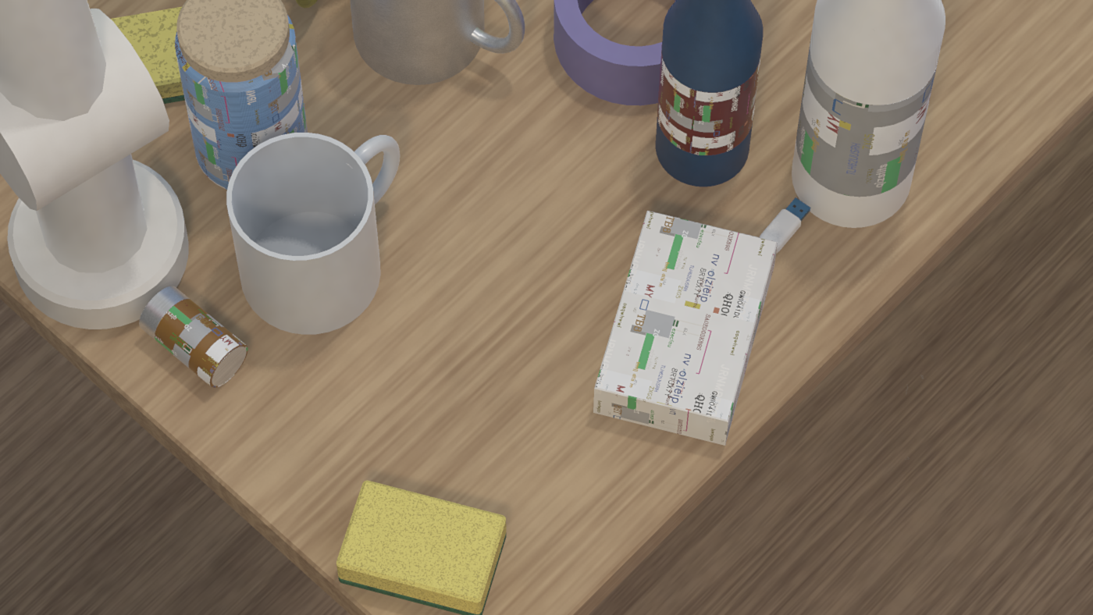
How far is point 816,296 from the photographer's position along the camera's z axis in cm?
194.2

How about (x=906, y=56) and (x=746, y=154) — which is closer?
(x=906, y=56)

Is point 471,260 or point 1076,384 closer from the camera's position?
point 471,260

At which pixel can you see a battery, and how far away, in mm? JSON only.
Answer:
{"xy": [193, 336], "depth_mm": 1892}

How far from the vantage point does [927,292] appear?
9.878ft

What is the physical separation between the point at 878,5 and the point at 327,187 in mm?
375

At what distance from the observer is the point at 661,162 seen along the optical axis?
6.501 ft

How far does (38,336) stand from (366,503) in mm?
1205

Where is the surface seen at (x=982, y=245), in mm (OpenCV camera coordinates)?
(423, -60, 3034)

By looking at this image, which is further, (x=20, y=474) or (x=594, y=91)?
(x=20, y=474)

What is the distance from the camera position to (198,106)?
1.890 meters

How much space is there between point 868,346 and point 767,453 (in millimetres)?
151

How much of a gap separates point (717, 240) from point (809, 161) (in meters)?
0.076

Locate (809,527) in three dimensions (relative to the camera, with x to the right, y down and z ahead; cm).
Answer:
(24.4, 20.4, 289.8)

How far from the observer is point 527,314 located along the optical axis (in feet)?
6.350

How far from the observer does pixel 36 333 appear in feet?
9.803

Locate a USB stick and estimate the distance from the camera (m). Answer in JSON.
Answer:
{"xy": [786, 223], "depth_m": 1.954}

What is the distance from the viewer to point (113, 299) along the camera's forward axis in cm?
190.1

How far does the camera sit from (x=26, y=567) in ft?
9.441
